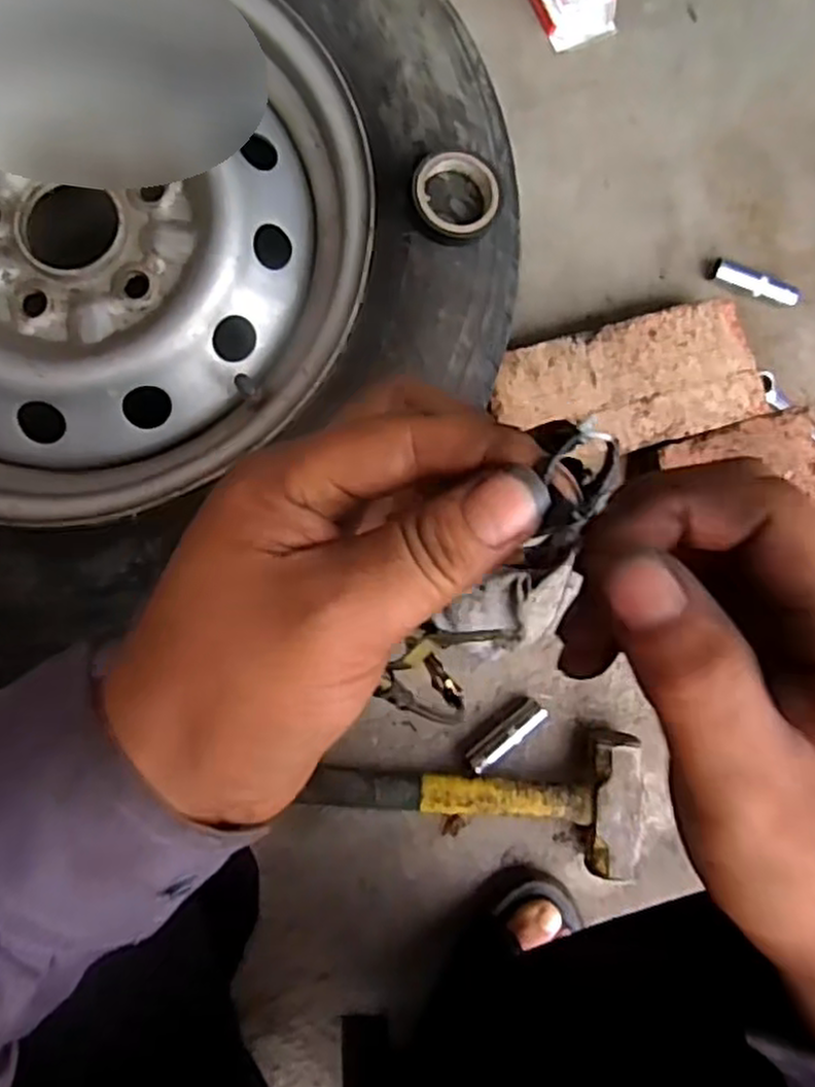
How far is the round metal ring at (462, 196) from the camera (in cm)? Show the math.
Endpoints: (411, 194), (502, 194)
Real span ≈ 5.8 cm
Span in the image = 502 - 411 = 91 px
Focal length ≈ 760 px
Distance = focal length · real span / span in the image = 760 · 5.8 / 91 = 48.4 cm
